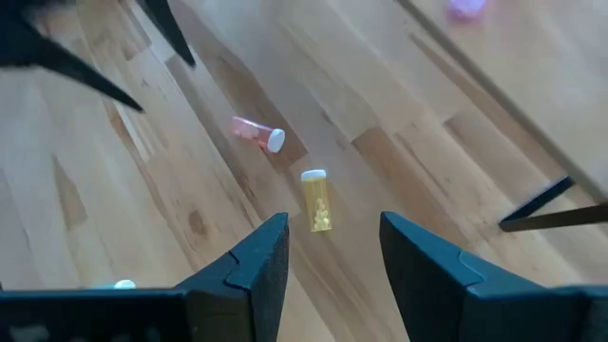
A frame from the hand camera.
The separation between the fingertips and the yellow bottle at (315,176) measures 22.9 centimetres.
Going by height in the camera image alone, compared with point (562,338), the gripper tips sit higher.
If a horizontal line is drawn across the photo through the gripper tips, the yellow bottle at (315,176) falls above it.
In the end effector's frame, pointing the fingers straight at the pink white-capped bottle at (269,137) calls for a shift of 5.9 centimetres to the left and 3.3 centimetres down.
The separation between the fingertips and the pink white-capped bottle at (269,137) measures 26.0 centimetres.
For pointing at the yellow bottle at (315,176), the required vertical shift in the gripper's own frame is down.
